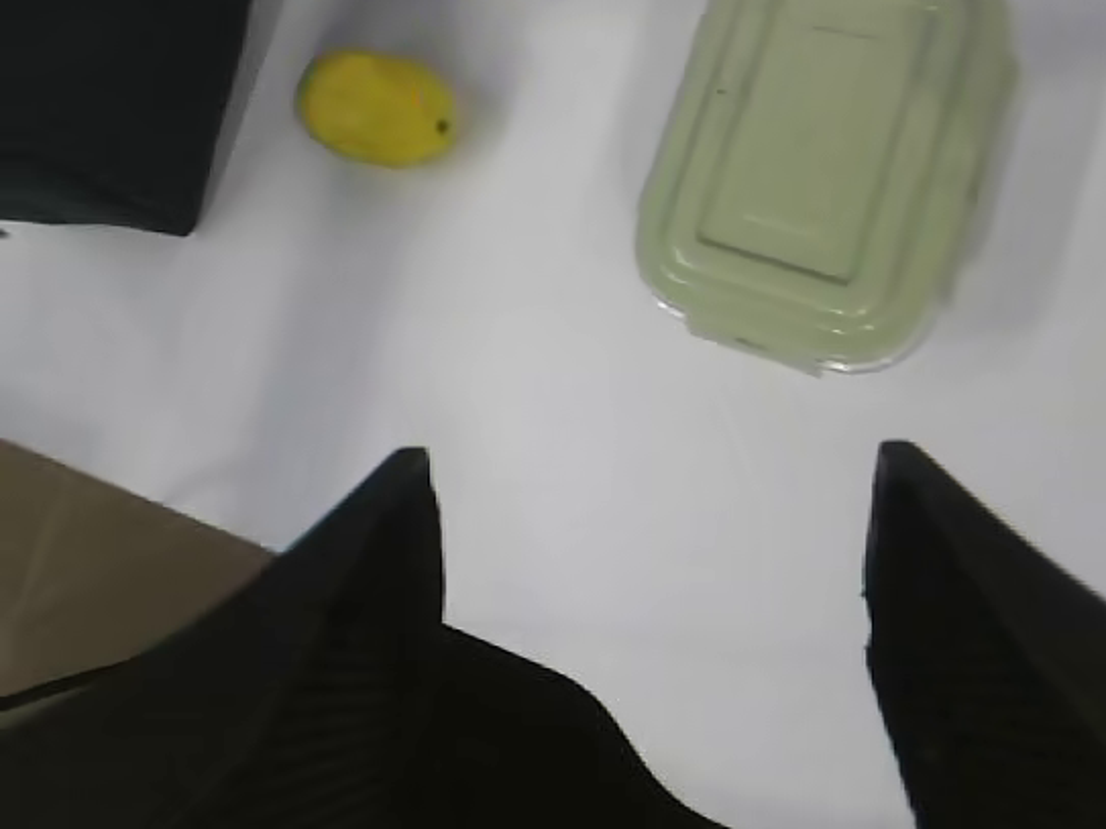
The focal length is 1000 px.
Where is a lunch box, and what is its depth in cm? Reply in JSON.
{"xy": [825, 147], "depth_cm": 33.6}
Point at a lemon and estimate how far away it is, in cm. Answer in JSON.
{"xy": [377, 108], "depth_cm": 39.7}
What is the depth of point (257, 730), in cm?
6.8
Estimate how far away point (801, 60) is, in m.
0.345
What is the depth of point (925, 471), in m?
0.107
